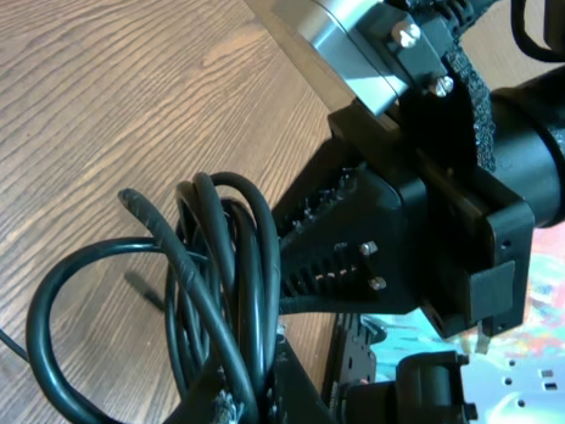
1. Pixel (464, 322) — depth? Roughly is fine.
Around 0.15 metres.
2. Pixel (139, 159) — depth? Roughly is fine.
Around 0.41 metres.
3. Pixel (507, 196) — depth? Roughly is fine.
Around 0.12 metres.
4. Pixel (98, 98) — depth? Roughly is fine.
Around 0.39 metres.
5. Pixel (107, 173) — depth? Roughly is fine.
Around 0.37 metres.
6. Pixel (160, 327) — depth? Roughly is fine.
Around 0.35 metres.
